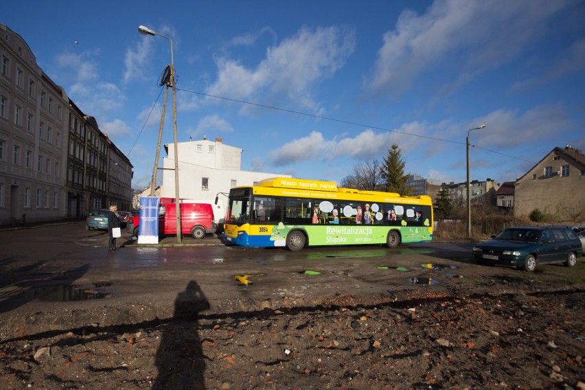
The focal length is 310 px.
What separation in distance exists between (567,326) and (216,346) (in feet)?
17.6

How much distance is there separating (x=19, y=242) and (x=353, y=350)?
57.3 ft

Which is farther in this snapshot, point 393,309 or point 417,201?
point 417,201

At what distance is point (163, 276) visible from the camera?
8.25 meters

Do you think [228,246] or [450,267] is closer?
[450,267]

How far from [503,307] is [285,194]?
9.28 m

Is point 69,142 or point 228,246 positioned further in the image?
point 69,142

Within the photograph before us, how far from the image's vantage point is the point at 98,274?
8.31 meters

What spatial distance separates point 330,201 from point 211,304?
971 centimetres

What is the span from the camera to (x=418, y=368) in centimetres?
354

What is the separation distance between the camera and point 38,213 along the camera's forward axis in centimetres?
3133

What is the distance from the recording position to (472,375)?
11.2 ft

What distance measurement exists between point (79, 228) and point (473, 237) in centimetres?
3121

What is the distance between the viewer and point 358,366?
3.56 meters

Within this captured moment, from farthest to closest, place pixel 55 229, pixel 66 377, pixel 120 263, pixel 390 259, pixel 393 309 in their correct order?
pixel 55 229 > pixel 390 259 > pixel 120 263 > pixel 393 309 > pixel 66 377

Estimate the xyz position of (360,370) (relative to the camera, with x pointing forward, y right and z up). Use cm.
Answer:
(349, 76, -196)

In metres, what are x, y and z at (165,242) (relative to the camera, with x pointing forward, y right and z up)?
(16.11, -6.53, -2.46)

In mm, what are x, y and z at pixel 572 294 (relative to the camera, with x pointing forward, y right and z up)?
(7254, 6506, -2317)

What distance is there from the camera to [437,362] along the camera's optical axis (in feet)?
12.0

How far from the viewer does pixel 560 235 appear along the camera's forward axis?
1183 cm

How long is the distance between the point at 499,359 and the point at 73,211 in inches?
1981

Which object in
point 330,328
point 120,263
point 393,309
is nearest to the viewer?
point 330,328

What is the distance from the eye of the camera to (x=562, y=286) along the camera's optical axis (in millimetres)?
8281
